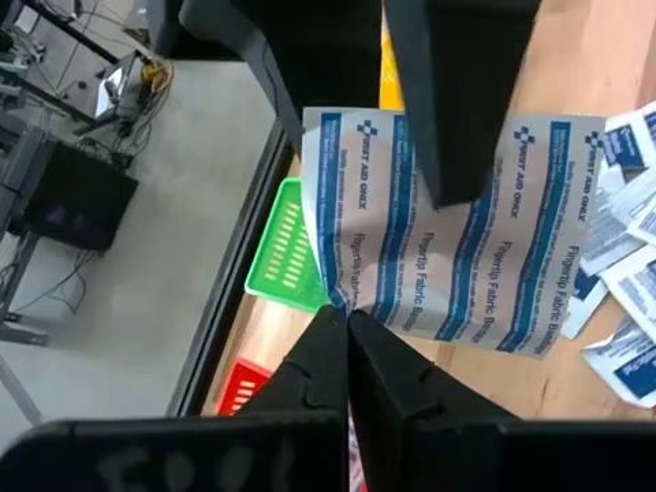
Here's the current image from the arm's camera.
Q: Can you tell how far the oblong blue-striped packet at (450, 246) is from the camera? Tell me briefly.
A: Depth: 10.2 centimetres.
Q: Calculate the distance from the oblong blue-striped packet at (450, 246) to the spot at pixel (161, 126). Tell me briefly.
A: 309.9 centimetres
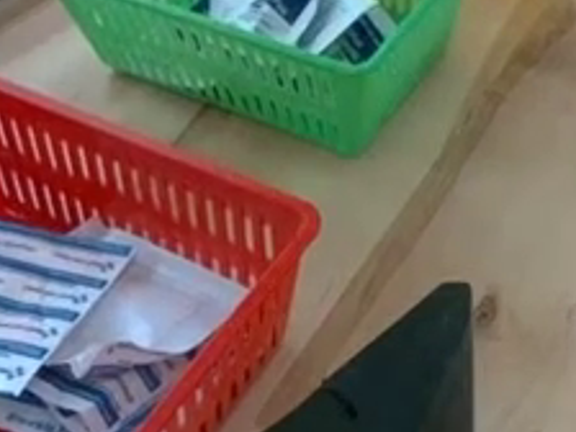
Q: Can you tell how far the spot at pixel (163, 245) is from the camera? Tell me briefly.
A: Depth: 29.2 centimetres.
Q: Calculate the distance from the spot at pixel (73, 1) to the spot at pixel (495, 99). Tell me briefly.
A: 17.1 centimetres
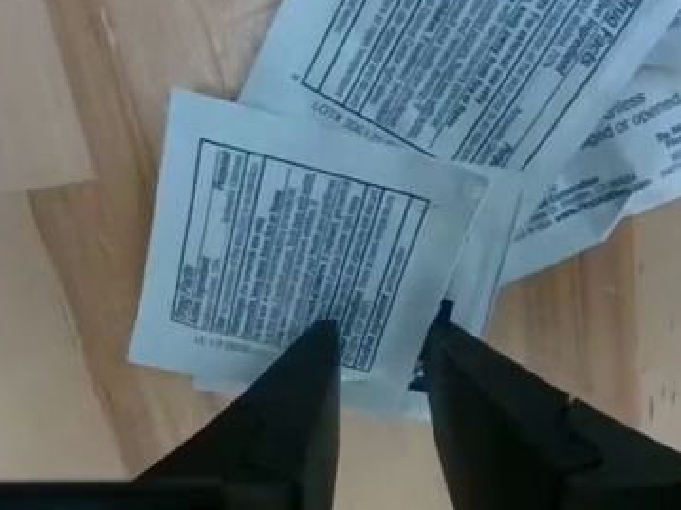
Q: Can you tell how far the square white packet at (302, 253) is from the camera? Tell me briefly.
A: Depth: 10.3 centimetres.
Q: Calculate the distance from the spot at pixel (36, 88) to the square white packet at (302, 253). Tell me briefly.
A: 5.1 centimetres
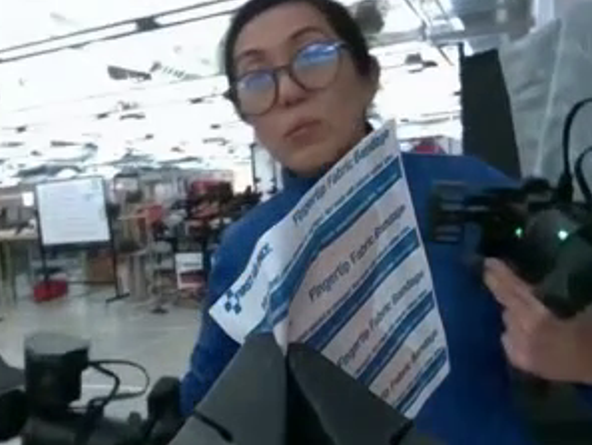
Q: Can you tell how far the spot at pixel (18, 234) is from the camera? Tell me briefly.
A: Depth: 447.6 centimetres.
Q: Calculate the distance from the person at (301, 122) to the spot at pixel (493, 96). Tell me briefly.
A: 160.8 centimetres
